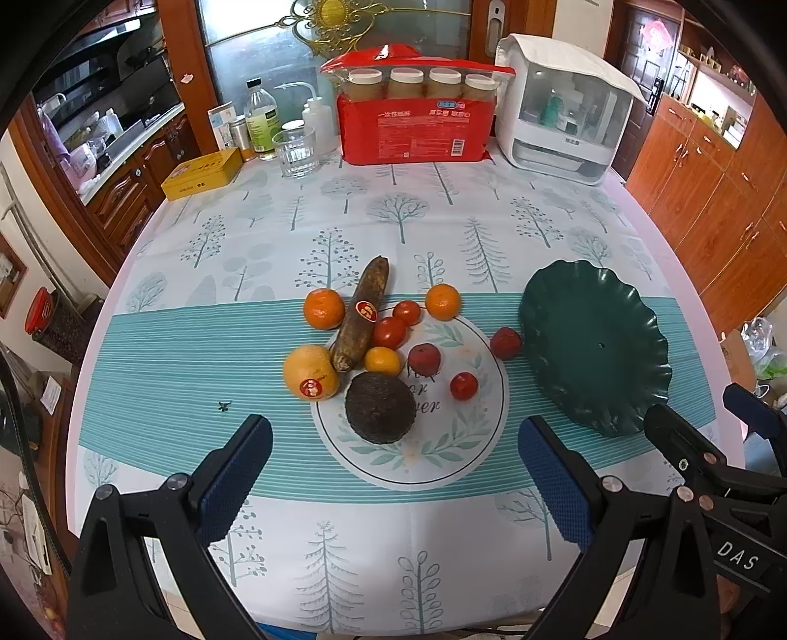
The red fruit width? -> I'd say 36 mm.
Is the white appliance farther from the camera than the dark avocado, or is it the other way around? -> The white appliance is further.
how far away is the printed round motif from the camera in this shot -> I'd estimate 276 mm.
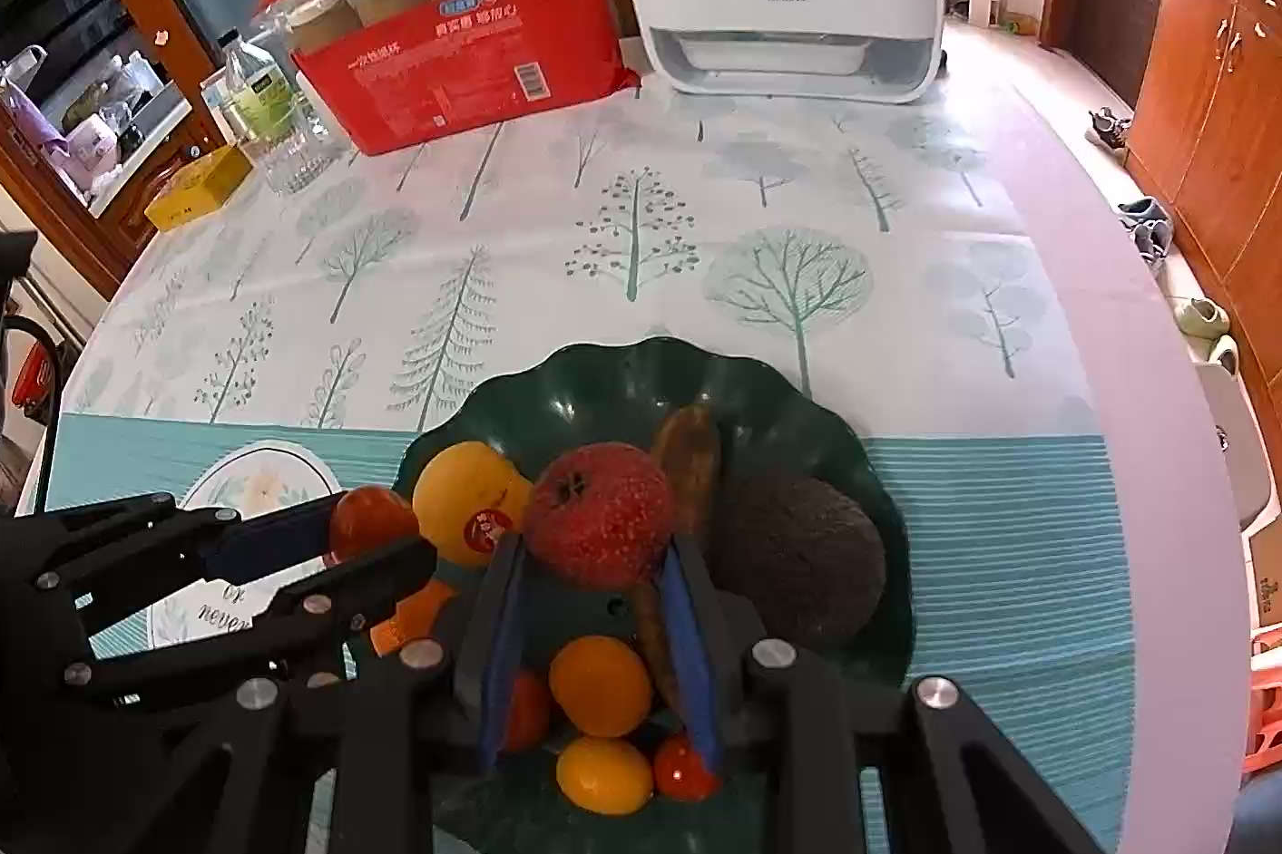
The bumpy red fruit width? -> I'd say 31 mm.
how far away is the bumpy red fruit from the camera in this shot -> I'd estimate 110 mm.
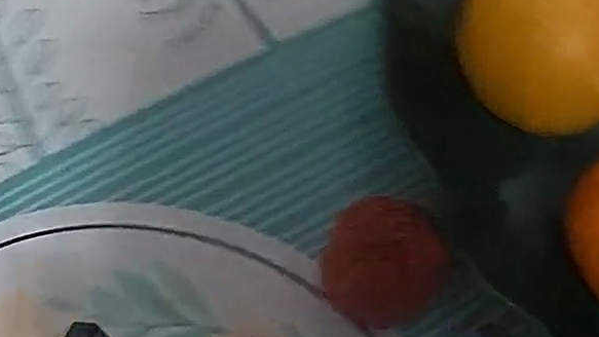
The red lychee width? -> I'd say 33 mm.
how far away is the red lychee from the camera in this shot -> I'd estimate 150 mm.
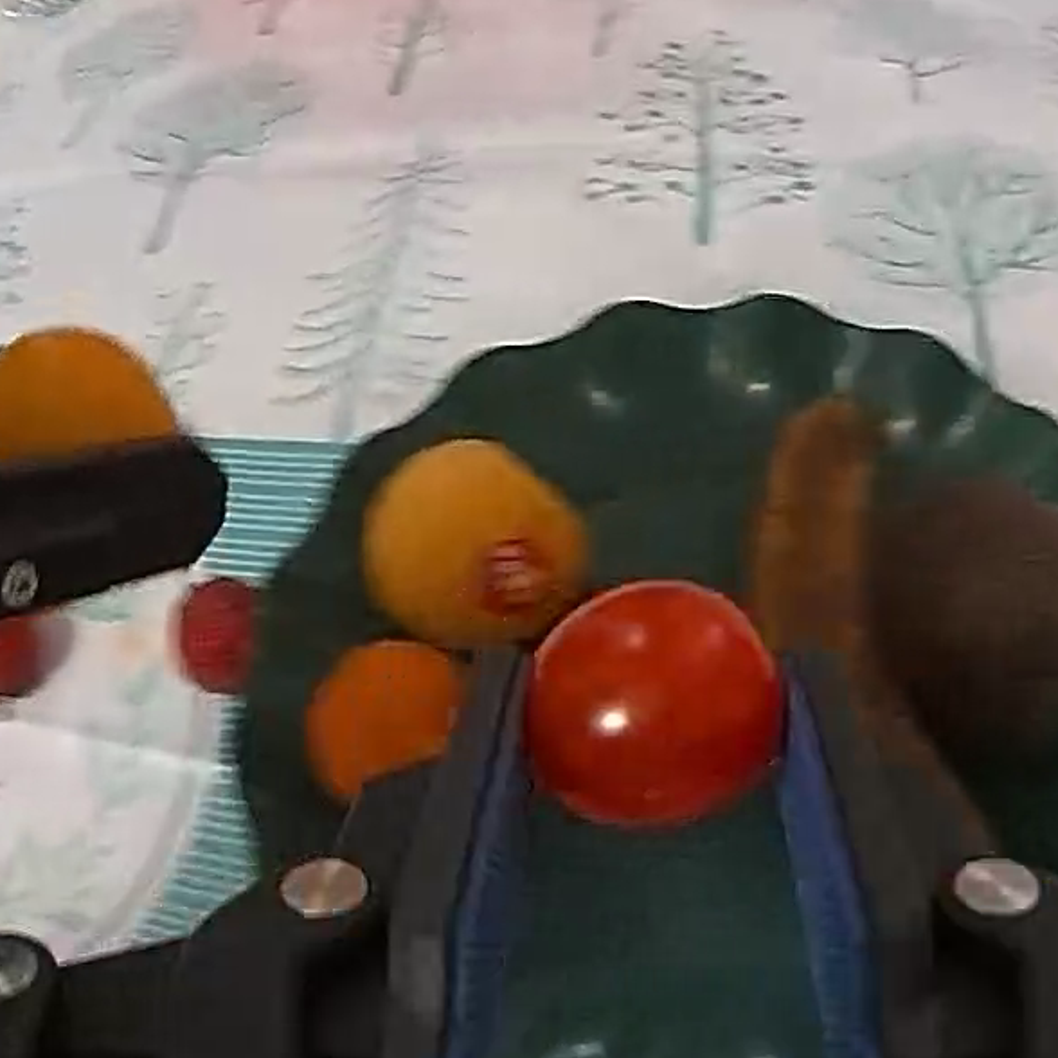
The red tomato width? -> I'd say 27 mm.
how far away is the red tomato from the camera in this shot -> I'd estimate 107 mm.
